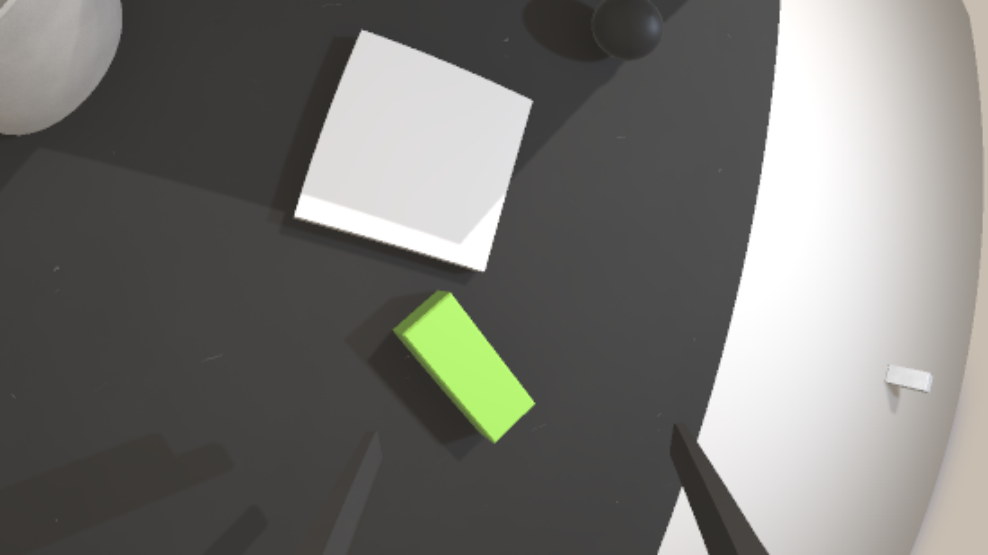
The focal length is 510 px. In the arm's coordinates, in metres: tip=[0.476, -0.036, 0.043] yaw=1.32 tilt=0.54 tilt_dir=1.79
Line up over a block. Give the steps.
Block: pixel (464, 365)
Spot straight below the gripper: (438, 386)
Gap right in the image ≈ 0.006 m
Gap up in the image ≈ 0.013 m
Image right, in the arm's axes = (cos(yaw), sin(yaw)) = (cos(1.32), sin(1.32)) = (0.248, 0.969)
Image up, in the arm's axes = (-sin(yaw), cos(yaw)) = (-0.969, 0.248)
Move = gap right * image right + gap up * image up = 0.006 * (0.248, 0.969) + 0.013 * (-0.969, 0.248) = (-0.011, 0.009) m
Goal = tip + move = (0.476, -0.036) + (-0.011, 0.009) = (0.465, -0.027) m
Distance to move = sqrt((-0.011)^2 + 0.009^2) = 0.014 m
Already lined up (within 0.02 m)? 0.014 < 0.02, so yes
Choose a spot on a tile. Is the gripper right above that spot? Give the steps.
Tile: pixel (415, 153)
Spot straight below the gripper: (438, 386)
Gap right in the image ≈ -0.010 m
Gap up in the image ≈ 0.108 m
Image right, in the arm's axes = (cos(yaw), sin(yaw)) = (cos(1.32), sin(1.32)) = (0.248, 0.969)
Image up, in the arm's axes = (-sin(yaw), cos(yaw)) = (-0.969, 0.248)
Move = gap right * image right + gap up * image up = -0.010 * (0.248, 0.969) + 0.108 * (-0.969, 0.248) = (-0.107, 0.017) m
Goal = tip + move = (0.476, -0.036) + (-0.107, 0.017) = (0.369, -0.019) m
Distance to move = sqrt((-0.107)^2 + 0.017^2) = 0.108 m
Lined up (within 0.02 m)? 0.108 >= 0.02, so no
